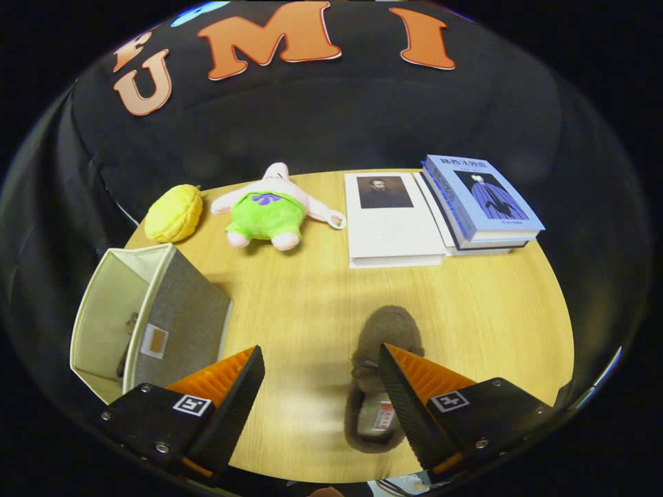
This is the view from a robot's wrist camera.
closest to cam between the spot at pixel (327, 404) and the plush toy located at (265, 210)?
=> The spot at pixel (327, 404)
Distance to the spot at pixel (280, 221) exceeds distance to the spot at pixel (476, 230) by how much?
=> About 8.0 cm
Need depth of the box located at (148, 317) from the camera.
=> About 16.4 cm
